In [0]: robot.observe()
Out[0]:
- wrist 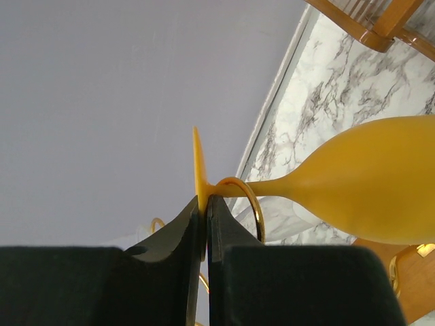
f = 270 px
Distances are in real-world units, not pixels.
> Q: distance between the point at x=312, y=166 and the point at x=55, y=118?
The estimated distance from the point at x=55, y=118 to the point at x=312, y=166 is 0.416 metres.
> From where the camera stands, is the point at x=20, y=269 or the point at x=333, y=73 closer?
From the camera's viewpoint, the closer of the point at x=20, y=269 and the point at x=333, y=73 is the point at x=20, y=269.
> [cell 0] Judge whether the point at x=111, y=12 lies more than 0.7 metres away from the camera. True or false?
False.
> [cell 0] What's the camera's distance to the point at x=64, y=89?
The point at x=64, y=89 appears at a camera distance of 0.392 metres.
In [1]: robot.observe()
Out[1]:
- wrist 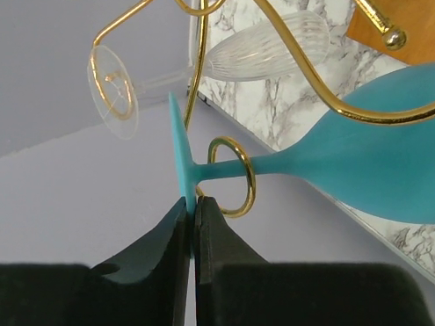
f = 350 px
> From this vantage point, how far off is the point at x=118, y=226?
The point at x=118, y=226 lies at roughly 0.508 metres from the camera.
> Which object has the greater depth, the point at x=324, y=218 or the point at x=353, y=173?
Between the point at x=324, y=218 and the point at x=353, y=173, the object deeper in the scene is the point at x=324, y=218.
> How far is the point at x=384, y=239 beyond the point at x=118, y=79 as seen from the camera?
The additional distance from the camera to the point at x=384, y=239, beyond the point at x=118, y=79, is 0.297 metres.
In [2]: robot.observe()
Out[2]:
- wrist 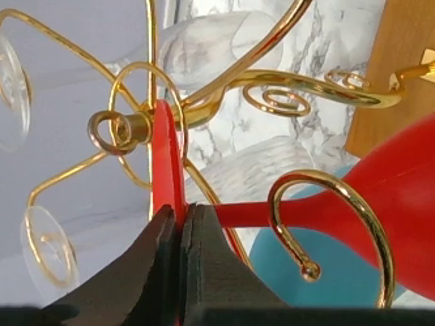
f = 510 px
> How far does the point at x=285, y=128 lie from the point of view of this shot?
Along the camera's viewing axis, the point at x=285, y=128 is 0.585 metres out.
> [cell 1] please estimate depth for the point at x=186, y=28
The estimated depth of the point at x=186, y=28 from the camera is 0.681 metres.
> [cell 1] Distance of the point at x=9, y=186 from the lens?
The camera is separated from the point at x=9, y=186 by 0.532 metres.
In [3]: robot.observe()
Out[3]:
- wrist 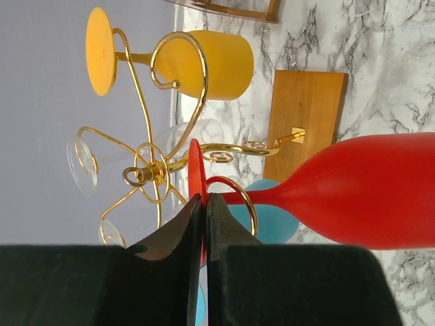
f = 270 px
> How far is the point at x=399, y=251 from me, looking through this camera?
Along the camera's viewing axis, the point at x=399, y=251 is 0.407 metres out.
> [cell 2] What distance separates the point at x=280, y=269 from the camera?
The distance between the lens and the point at x=280, y=269 is 0.264 metres.
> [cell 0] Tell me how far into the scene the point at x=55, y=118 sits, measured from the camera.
In camera coordinates, the point at x=55, y=118 has a depth of 0.415 metres.
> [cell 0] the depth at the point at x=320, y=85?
The camera is separated from the point at x=320, y=85 by 0.467 metres.
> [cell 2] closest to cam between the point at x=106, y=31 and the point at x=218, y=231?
Between the point at x=106, y=31 and the point at x=218, y=231, the one closer to the camera is the point at x=218, y=231.
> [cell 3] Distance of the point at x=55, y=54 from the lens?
The point at x=55, y=54 sits 0.500 metres from the camera.
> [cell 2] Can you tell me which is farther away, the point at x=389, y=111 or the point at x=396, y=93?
Of the two, the point at x=389, y=111 and the point at x=396, y=93, the farther is the point at x=389, y=111.
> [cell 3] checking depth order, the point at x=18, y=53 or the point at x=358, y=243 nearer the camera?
Out of the point at x=18, y=53 and the point at x=358, y=243, closest to the camera is the point at x=358, y=243.
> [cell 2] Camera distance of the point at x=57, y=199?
The camera is separated from the point at x=57, y=199 by 0.725 metres.
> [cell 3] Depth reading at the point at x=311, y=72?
Seen from the camera, the point at x=311, y=72 lies at a depth of 0.425 metres.
